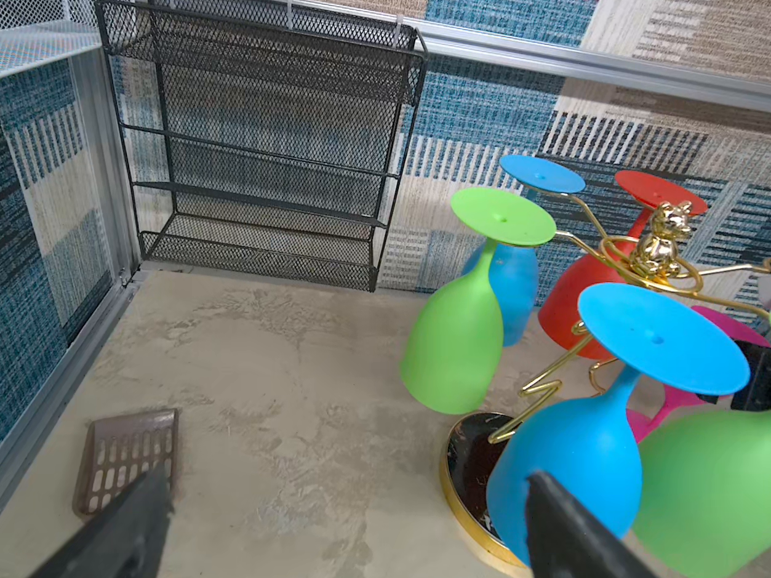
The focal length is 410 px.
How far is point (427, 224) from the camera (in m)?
0.701
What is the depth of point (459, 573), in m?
0.391
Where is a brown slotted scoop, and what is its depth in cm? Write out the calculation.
Location: (129, 447)
Opposite edges: (81, 460), (173, 467)
Apparent size = √((173 − 81)² + (467 − 460)²) = 92 px
Real size ≈ 8.9 cm
Distance from the camera = focal length × real size ÷ apparent size = 410 × 8.9 ÷ 92 = 39.7 cm
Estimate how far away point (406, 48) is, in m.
0.507
